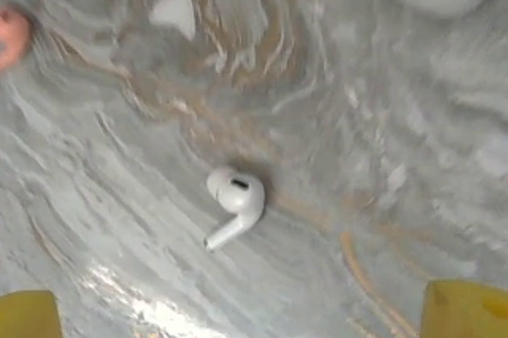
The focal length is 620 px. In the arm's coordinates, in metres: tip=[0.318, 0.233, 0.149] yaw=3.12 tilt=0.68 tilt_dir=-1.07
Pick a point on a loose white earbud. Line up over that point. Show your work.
Loose white earbud: pixel (235, 203)
Spot straight below the gripper: (380, 229)
Offset right in the image ≈ -0.047 m
Offset up in the image ≈ 0.009 m
Image right, in the arm's axes = (cos(yaw), sin(yaw)) = (cos(3.12), sin(3.12)) = (-1.000, 0.022)
Image up, in the arm's axes = (-sin(yaw), cos(yaw)) = (-0.022, -1.000)
Move = offset right × image right + offset up × image up = -0.047 × (-1.000, 0.022) + 0.009 × (-0.022, -1.000) = (0.047, -0.010) m
New position = tip + move = (0.318, 0.233) + (0.047, -0.010) = (0.365, 0.223) m
Distance to move = √(0.047² + (-0.010)²) = 0.048 m
Already lined up (within 0.02 m)? 0.048 ≥ 0.02, so no
